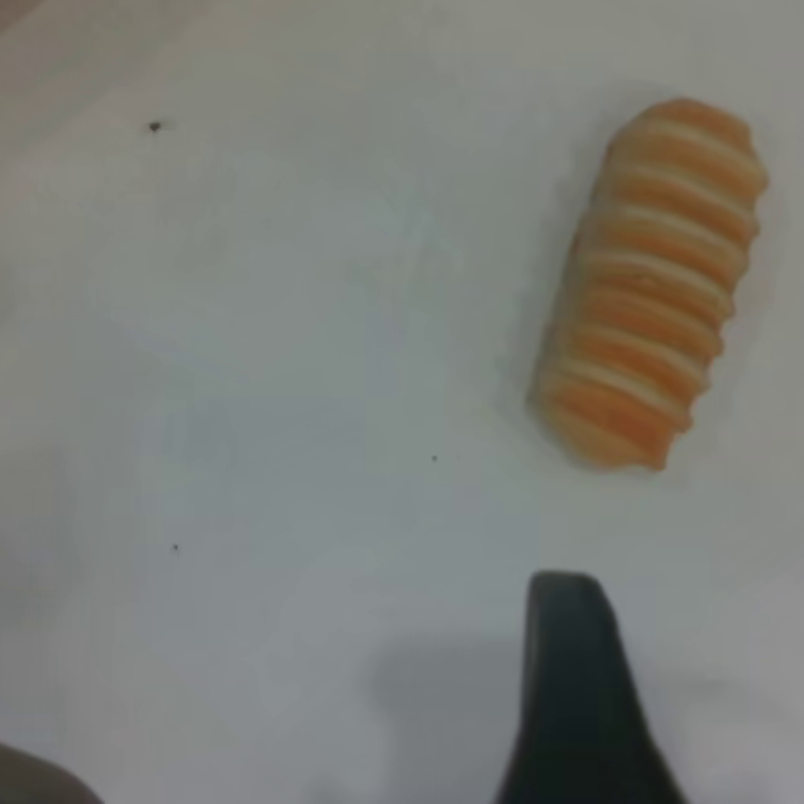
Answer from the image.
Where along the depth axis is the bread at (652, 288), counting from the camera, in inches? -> 15.6
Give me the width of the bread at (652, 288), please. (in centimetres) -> 6.3
